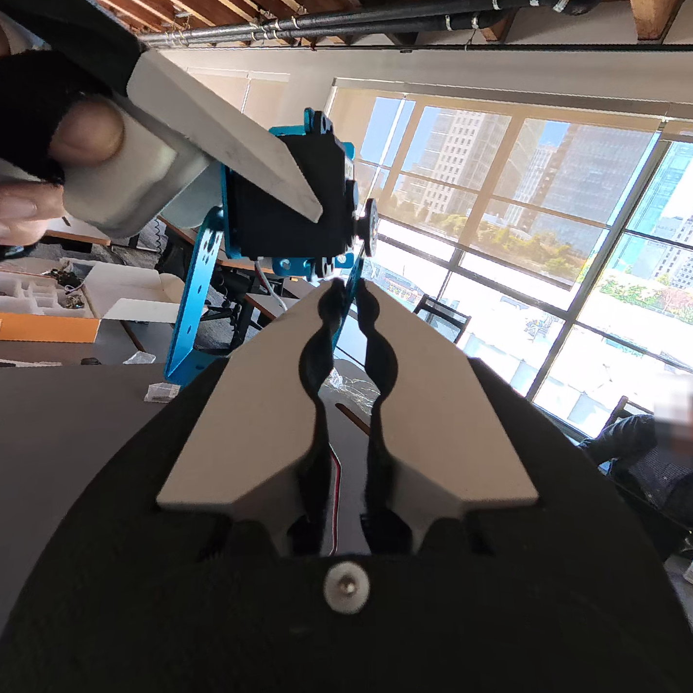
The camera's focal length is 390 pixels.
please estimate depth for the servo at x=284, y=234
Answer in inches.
Depth: 5.2 in.
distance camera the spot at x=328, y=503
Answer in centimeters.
46.1 cm from the camera.
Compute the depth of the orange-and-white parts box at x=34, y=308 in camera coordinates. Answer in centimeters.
About 117.4 cm.
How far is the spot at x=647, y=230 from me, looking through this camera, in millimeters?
I'd say 2853 mm.
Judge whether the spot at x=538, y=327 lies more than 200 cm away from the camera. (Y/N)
Y
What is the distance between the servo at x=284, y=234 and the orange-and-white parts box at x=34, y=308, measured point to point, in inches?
I get 54.4 in.
